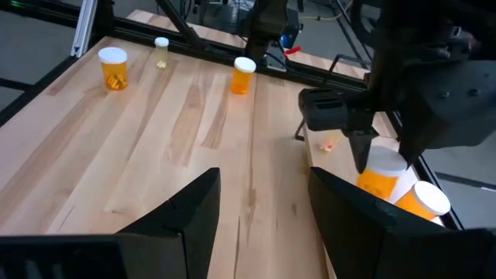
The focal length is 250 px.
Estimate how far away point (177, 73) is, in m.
0.558
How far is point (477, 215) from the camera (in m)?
1.729
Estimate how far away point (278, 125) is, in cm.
51.4
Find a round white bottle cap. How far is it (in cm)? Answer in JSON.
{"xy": [431, 198], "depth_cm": 30.9}
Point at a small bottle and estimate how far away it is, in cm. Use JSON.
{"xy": [160, 41], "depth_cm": 52.4}
